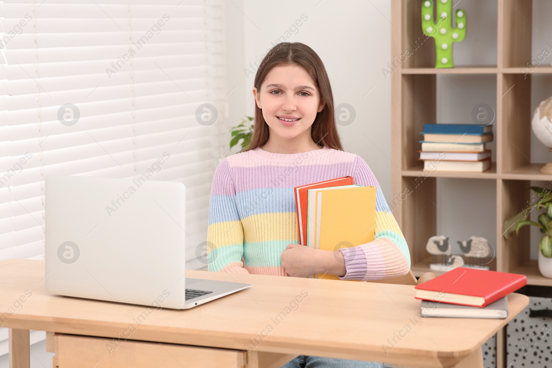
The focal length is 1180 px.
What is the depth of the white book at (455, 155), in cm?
498.8
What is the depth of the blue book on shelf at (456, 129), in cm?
497.7
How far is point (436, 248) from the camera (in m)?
5.14
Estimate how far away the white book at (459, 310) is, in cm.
202.0
